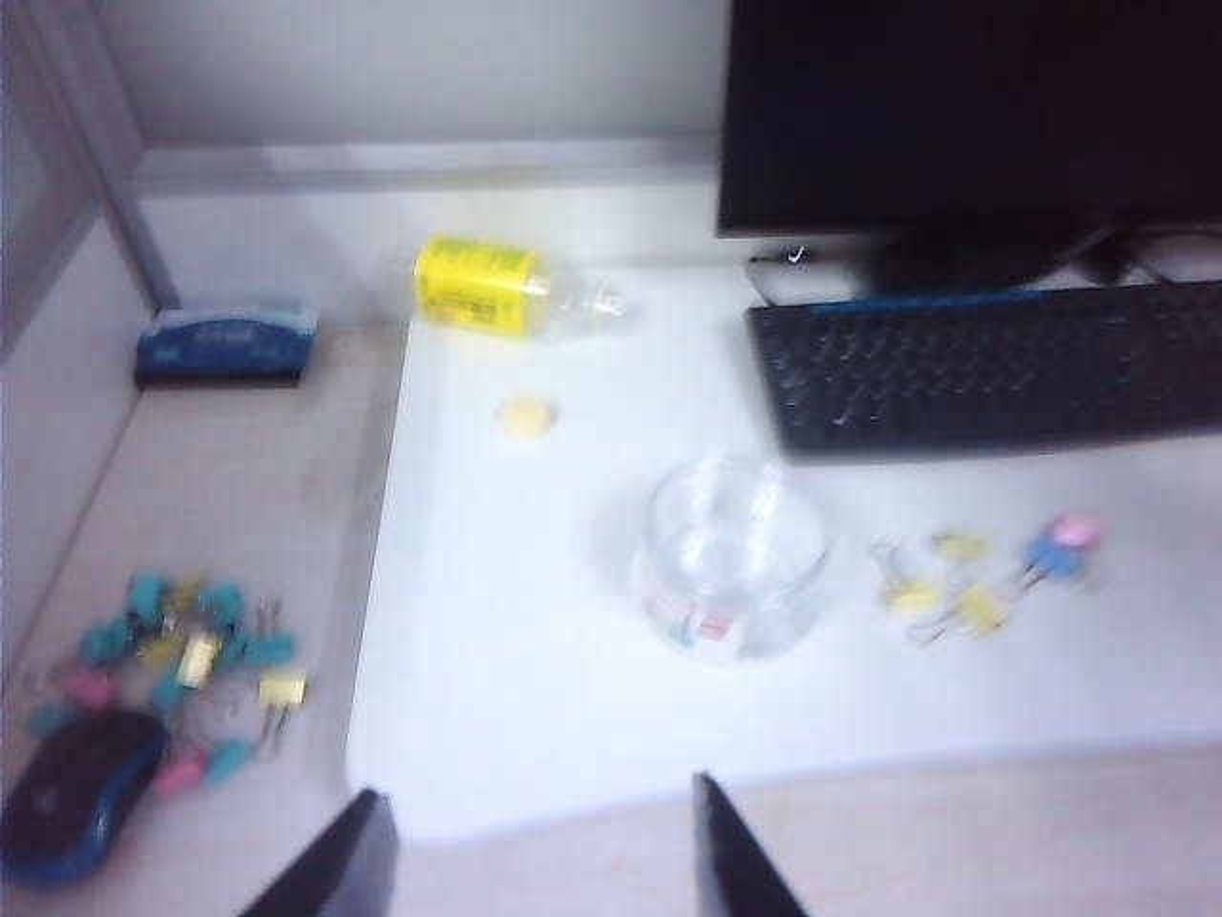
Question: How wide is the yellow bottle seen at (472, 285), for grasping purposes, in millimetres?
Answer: about 65 millimetres

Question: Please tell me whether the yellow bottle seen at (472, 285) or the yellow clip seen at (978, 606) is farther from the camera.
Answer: the yellow bottle

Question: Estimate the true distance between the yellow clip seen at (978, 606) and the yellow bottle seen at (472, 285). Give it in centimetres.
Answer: about 40.2 centimetres

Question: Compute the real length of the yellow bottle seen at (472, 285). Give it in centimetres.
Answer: about 15.2 centimetres

